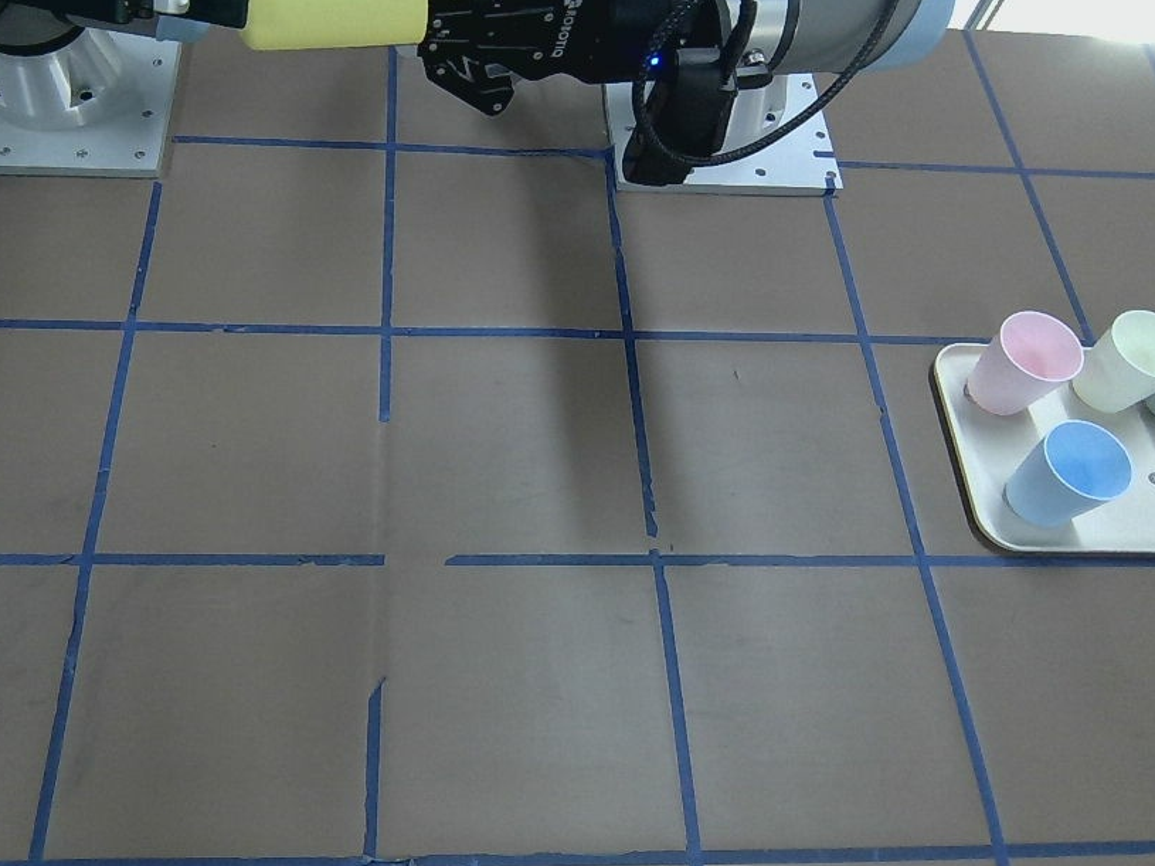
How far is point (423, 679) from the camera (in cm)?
80.1
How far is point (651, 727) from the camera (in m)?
0.793
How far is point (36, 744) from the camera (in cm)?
76.5
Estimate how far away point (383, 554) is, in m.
0.856
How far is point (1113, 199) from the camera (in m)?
1.101
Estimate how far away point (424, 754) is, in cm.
77.1
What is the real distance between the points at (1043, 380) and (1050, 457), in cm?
9.0
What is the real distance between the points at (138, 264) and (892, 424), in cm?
75.6
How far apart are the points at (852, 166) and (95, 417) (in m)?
0.845
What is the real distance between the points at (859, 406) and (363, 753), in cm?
56.4
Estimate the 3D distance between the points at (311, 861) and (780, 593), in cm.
44.4
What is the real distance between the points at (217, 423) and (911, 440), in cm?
65.3
